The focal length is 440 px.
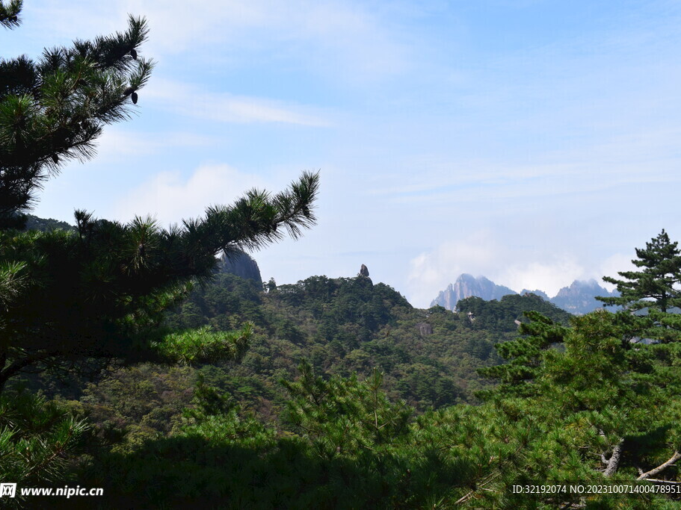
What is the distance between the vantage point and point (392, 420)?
7.77 metres

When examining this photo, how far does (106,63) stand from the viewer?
5.81 meters

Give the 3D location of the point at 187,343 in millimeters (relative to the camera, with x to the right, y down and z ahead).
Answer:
(-1631, 947, 4642)

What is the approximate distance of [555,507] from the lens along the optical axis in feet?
12.4

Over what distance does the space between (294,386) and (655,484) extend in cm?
551

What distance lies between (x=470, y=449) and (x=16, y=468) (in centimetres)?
379

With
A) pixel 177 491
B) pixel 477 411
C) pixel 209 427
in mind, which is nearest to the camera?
pixel 177 491

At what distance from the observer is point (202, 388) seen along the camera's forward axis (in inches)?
284

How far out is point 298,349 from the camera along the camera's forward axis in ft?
151

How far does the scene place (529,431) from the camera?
487 centimetres

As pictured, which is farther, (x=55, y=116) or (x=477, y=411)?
(x=477, y=411)

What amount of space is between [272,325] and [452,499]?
48815 millimetres

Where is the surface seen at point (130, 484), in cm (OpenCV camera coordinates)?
(-162, 177, 335)

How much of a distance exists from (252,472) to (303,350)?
43.7m

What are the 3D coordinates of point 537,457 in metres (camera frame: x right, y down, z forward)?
(1.87, 1.93, 4.26)

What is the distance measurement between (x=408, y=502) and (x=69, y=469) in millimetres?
2393

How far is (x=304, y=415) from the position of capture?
716 centimetres

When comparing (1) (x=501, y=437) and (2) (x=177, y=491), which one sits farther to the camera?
(1) (x=501, y=437)

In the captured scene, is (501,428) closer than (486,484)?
No

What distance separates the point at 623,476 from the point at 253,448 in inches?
154

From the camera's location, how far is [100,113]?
4532 mm

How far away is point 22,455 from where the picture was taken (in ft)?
7.83

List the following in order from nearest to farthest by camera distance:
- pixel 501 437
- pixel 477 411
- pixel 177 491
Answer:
pixel 177 491
pixel 501 437
pixel 477 411
